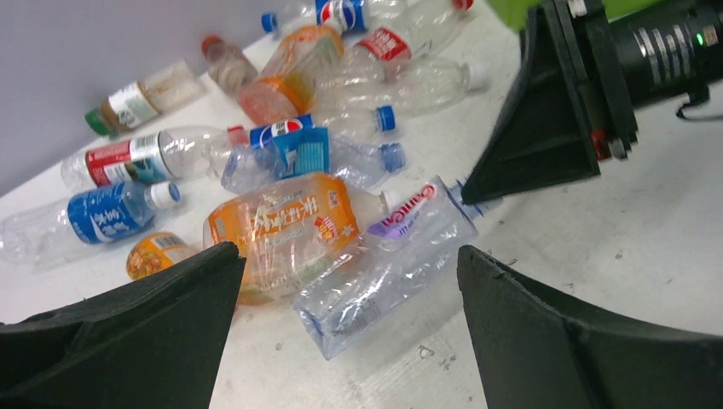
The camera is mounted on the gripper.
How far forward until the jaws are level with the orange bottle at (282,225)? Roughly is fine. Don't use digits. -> one hundred twenty-eight millimetres
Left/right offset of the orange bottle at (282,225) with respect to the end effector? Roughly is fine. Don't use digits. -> left by seventy millimetres
